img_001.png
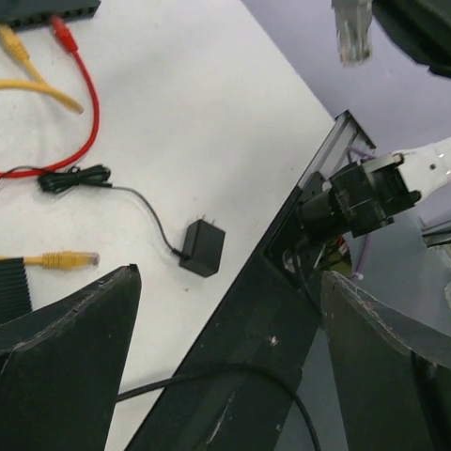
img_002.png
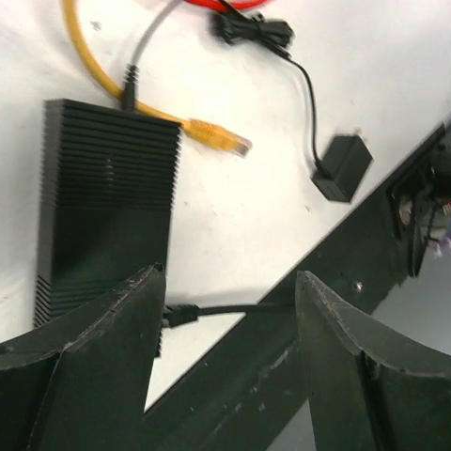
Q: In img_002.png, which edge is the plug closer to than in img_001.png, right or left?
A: right
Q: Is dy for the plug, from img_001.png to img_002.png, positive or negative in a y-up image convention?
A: positive
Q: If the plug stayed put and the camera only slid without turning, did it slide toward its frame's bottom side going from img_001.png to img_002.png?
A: yes
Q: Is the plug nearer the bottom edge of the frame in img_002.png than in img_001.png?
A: no
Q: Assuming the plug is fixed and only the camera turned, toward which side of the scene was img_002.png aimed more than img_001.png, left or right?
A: left
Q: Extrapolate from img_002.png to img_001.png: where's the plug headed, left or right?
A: left
